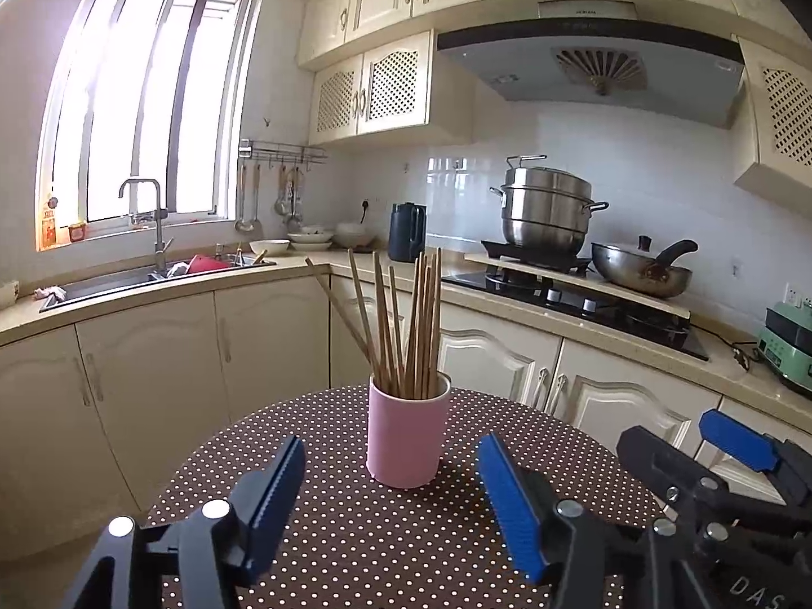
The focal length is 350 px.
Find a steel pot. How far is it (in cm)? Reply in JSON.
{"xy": [633, 268], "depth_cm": 69.7}
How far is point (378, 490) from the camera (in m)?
0.35
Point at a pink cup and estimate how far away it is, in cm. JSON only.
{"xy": [404, 428], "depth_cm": 32.8}
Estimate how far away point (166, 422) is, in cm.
89.2
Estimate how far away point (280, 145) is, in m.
1.44
